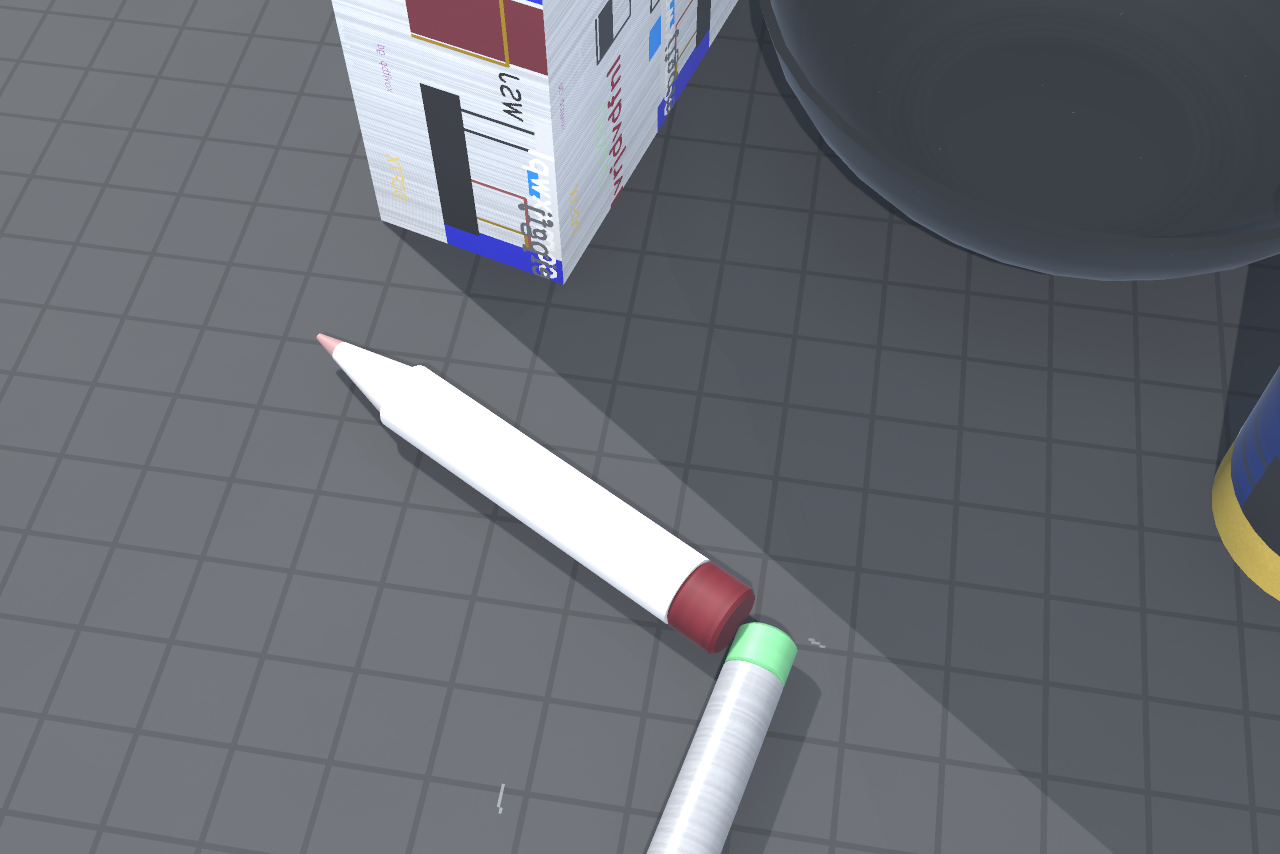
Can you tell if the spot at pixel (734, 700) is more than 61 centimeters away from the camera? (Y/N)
N
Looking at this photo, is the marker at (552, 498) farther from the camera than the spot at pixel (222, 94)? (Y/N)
N
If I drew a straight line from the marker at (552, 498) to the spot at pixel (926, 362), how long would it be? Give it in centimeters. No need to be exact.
11
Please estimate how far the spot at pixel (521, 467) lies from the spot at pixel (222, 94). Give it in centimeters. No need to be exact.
18
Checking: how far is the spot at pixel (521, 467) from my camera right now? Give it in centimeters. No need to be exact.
36
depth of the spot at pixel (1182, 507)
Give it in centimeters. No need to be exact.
37
